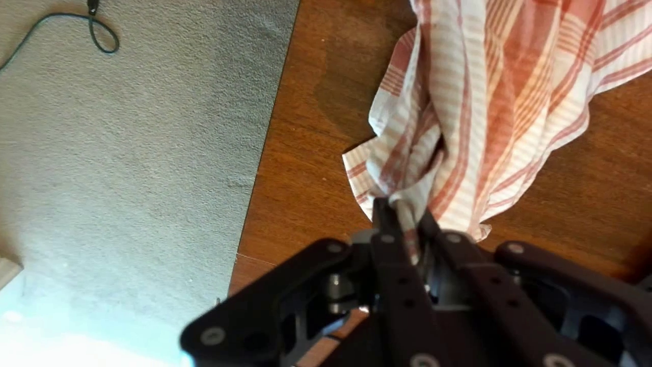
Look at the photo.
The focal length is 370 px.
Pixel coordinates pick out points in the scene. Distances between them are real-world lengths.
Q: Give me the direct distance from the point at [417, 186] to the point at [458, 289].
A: 56 mm.
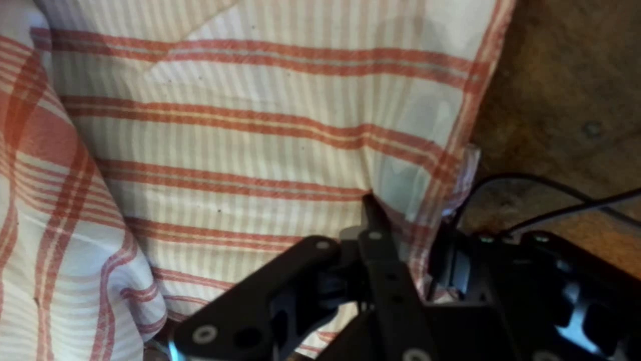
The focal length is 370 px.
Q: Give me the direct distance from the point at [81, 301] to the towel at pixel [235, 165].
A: 100 mm.
